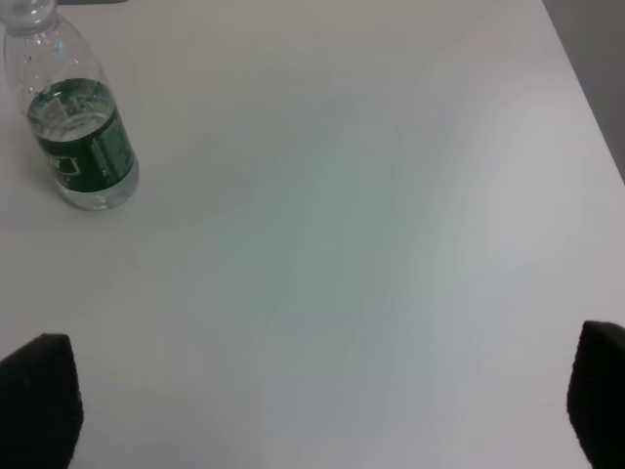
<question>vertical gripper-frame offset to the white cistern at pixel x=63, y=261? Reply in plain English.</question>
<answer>I don't see the white cistern anywhere in the frame.</answer>
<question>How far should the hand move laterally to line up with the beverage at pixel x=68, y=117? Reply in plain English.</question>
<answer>From here, 14.7 cm left.</answer>
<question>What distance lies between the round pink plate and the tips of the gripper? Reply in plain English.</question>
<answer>There isn't a round pink plate in this view.</answer>
